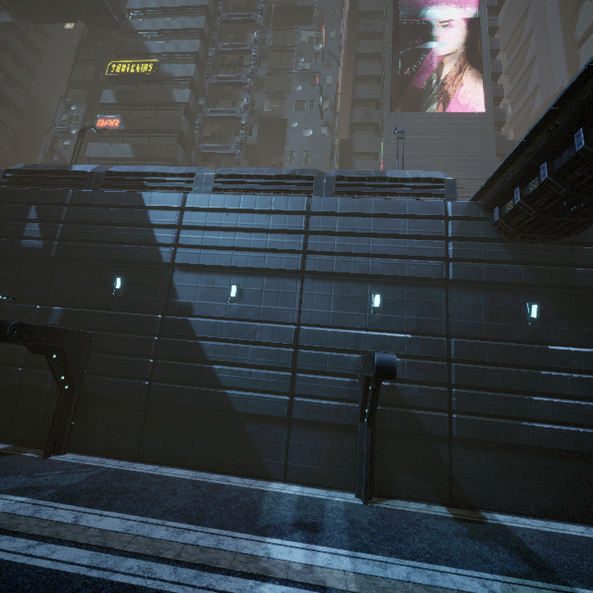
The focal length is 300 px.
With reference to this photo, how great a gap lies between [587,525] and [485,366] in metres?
5.83

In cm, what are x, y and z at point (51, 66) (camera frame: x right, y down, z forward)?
(-3353, -3150, 4056)

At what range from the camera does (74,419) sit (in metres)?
12.2

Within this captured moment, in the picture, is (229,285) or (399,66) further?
(399,66)

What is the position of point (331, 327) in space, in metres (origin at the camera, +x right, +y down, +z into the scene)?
(1.47, 1.32, 12.56)

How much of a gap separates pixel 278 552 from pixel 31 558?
519 centimetres

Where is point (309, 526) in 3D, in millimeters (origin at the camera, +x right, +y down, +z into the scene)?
(378, 6473, 8336)

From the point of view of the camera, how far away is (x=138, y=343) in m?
12.8

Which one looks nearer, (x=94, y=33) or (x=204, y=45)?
(x=204, y=45)

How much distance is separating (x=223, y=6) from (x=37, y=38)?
26905 mm

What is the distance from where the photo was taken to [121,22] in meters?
31.5

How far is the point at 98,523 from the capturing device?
757 centimetres

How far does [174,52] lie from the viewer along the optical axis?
96.3 ft

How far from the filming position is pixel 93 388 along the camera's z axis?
1253 centimetres

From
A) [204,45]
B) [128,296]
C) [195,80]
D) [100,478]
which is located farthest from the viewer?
[204,45]

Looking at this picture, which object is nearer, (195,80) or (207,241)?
(207,241)

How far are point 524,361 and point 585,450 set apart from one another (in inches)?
133

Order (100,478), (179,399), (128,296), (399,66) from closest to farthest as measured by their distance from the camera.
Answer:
(100,478) → (179,399) → (128,296) → (399,66)

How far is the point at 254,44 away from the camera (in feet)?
98.7

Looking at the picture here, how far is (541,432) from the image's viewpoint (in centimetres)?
1058

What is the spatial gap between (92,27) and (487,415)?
51.4 m

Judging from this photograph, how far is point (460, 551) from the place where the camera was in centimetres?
781

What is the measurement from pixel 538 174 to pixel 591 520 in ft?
38.7
